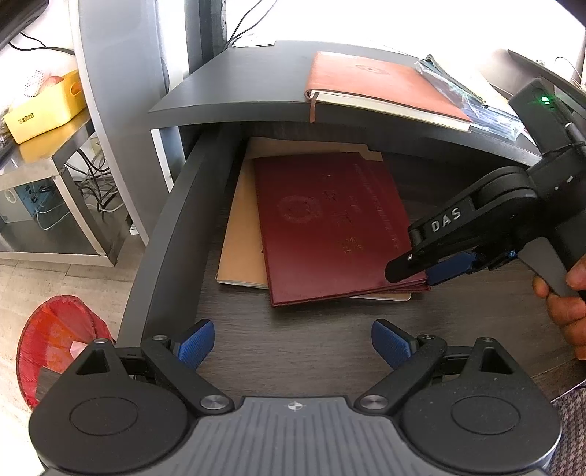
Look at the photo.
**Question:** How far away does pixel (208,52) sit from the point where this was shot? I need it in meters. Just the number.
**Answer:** 0.415

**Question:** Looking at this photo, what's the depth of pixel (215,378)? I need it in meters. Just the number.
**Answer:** 0.192

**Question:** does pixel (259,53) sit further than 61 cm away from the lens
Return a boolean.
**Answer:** false

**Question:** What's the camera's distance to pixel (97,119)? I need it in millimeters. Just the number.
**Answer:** 399

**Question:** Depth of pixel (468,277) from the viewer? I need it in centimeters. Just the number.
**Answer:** 26.3

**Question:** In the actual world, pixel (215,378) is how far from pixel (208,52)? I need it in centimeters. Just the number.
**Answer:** 57.0

